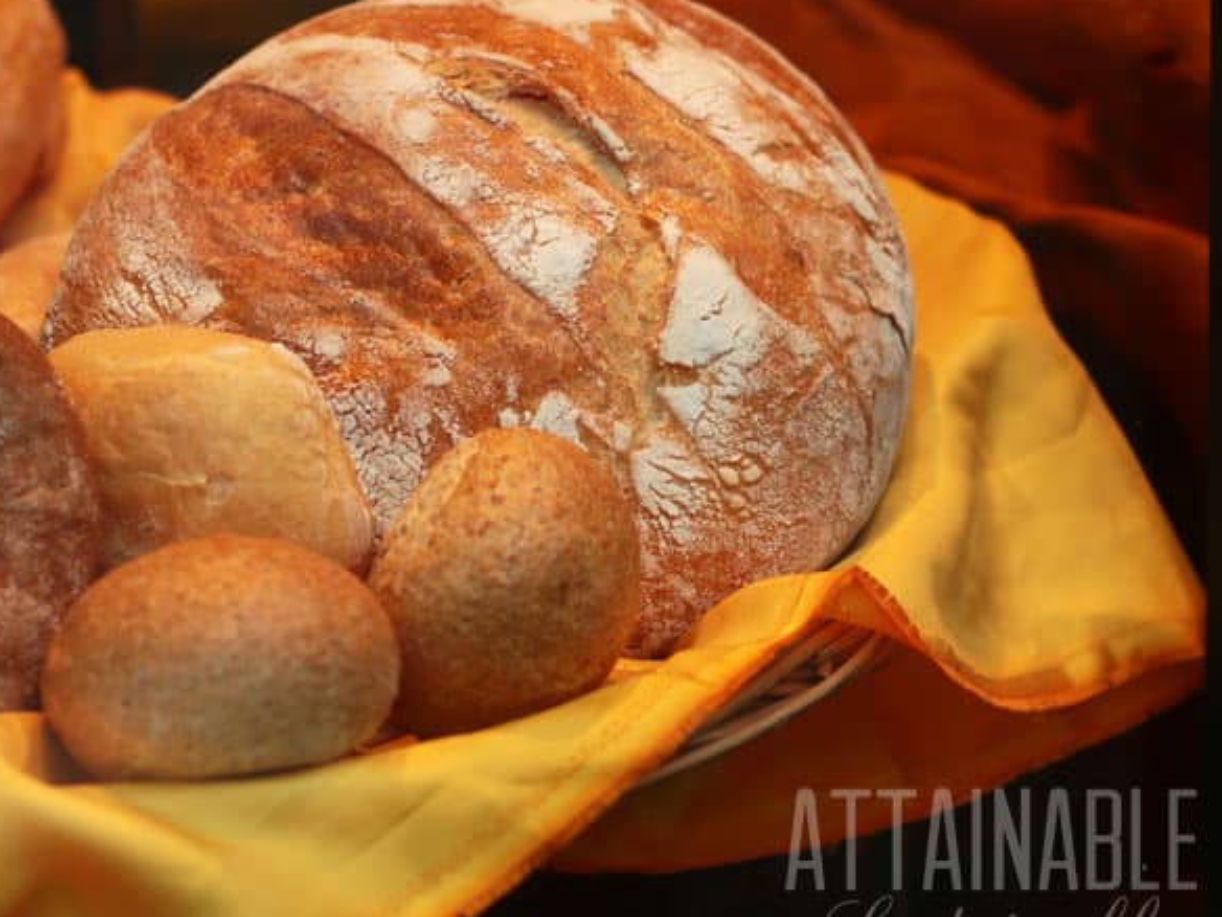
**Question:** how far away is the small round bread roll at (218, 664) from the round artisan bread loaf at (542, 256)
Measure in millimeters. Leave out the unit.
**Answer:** 220

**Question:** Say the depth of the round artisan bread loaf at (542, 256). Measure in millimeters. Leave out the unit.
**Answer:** 944

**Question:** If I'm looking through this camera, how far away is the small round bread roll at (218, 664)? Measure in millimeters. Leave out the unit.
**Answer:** 772

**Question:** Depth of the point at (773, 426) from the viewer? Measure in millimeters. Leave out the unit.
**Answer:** 953

